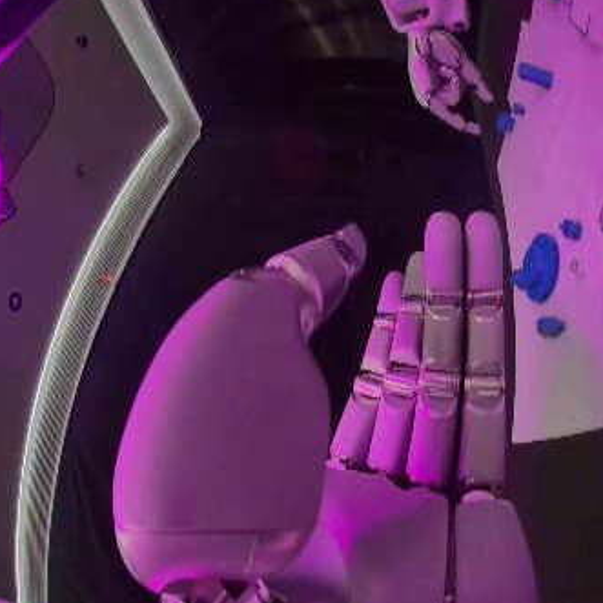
The range from the camera to the spot at 137,339 is 96.2 centimeters.
The extra depth of the spot at 172,172 over the spot at 155,292 is 41.3 centimeters.
The spot at 146,146 appears at a camera distance of 137.7 centimeters.
The estimated depth of the spot at 514,121 from the camera is 24.2 centimeters.
